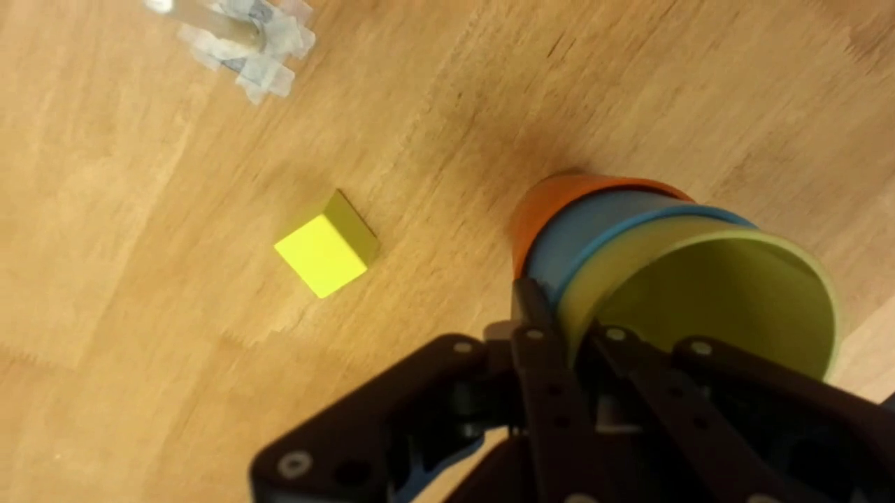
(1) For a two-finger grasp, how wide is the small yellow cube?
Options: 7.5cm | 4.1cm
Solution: 4.1cm
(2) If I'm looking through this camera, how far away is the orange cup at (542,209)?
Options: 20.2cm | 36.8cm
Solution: 20.2cm
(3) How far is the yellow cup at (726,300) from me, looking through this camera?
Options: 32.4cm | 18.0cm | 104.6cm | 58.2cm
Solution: 18.0cm
